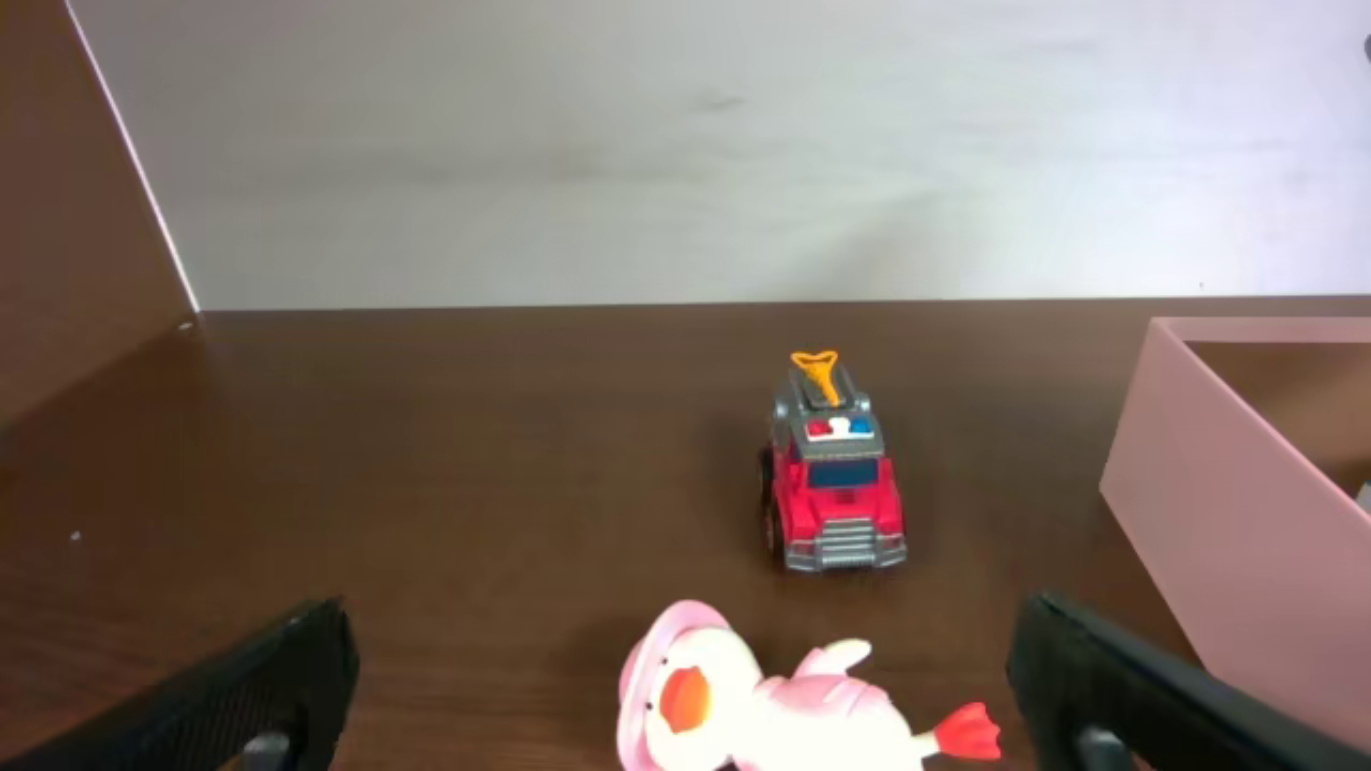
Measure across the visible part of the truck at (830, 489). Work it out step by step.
Real size ≈ 11.0 cm
Opposite edges: (818, 354), (837, 568)
Size in the image = sqrt((837 - 818)^2 + (568 - 354)^2) = 215 px
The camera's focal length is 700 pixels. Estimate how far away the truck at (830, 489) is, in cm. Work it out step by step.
Distance = focal length * real size / size in the image = 700 * 11.0 / 215 = 35.8 cm
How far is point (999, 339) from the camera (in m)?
0.54
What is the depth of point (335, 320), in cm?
65.4
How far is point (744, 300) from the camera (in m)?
0.63
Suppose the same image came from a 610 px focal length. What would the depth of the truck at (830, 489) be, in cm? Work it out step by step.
Distance = focal length * real size / size in the image = 610 * 11.0 / 215 = 31.2 cm
